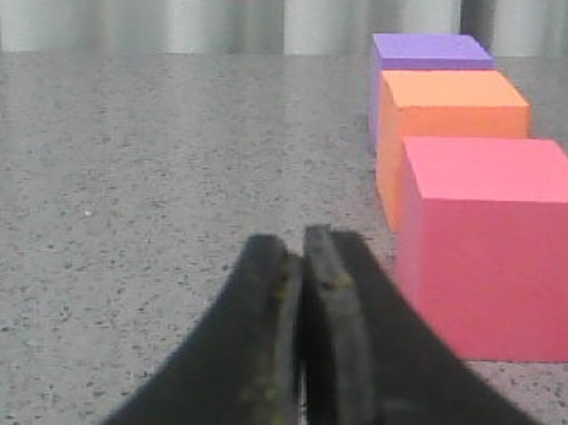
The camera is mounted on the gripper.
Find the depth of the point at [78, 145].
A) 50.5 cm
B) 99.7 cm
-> A
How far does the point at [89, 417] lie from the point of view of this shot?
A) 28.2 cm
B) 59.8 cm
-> A
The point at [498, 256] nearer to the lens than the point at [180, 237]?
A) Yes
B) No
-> A
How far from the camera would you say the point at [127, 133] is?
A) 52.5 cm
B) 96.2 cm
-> A
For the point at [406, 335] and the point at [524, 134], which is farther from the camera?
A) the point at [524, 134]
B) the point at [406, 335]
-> A
